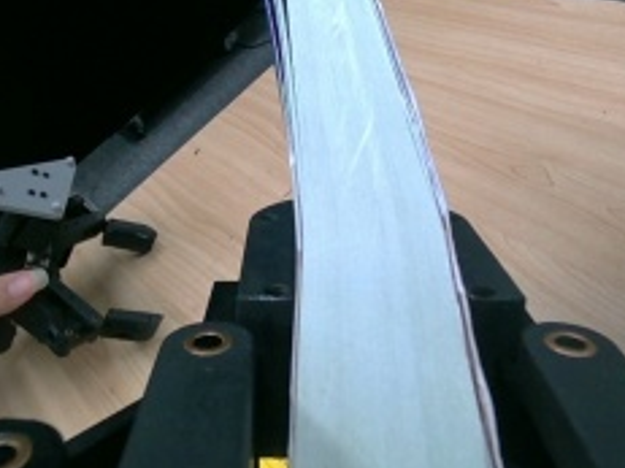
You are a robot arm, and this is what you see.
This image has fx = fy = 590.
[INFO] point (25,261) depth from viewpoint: 386 mm
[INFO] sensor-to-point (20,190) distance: 366 mm
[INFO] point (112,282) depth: 480 mm
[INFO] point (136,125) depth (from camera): 1699 mm
